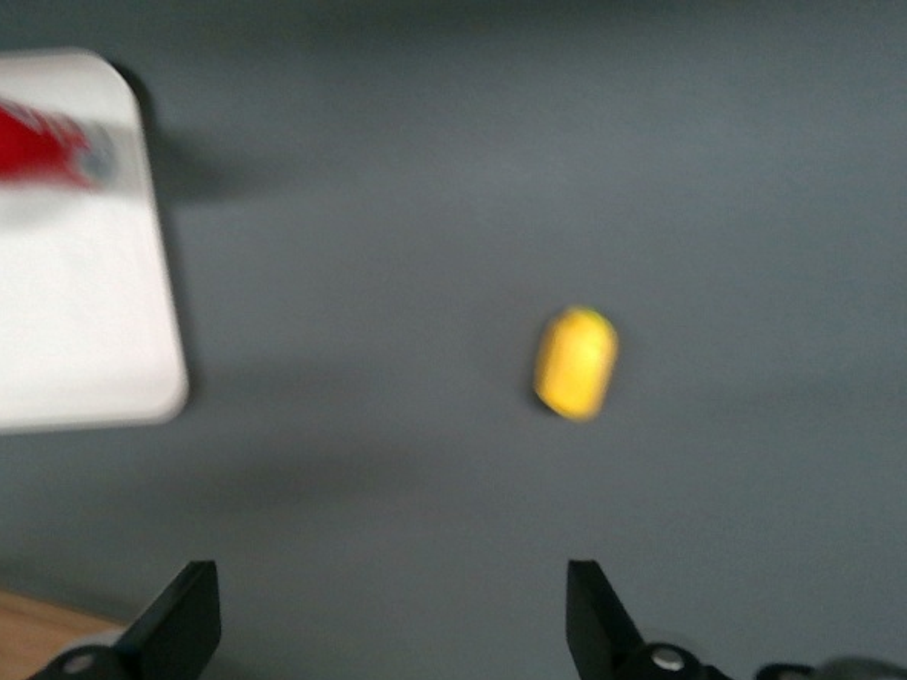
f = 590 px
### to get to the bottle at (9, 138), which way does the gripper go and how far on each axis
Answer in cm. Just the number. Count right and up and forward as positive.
(-22.5, +16.0, +19.7)

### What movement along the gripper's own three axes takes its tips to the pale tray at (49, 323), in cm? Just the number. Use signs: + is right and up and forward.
(-28.4, +5.0, +31.2)

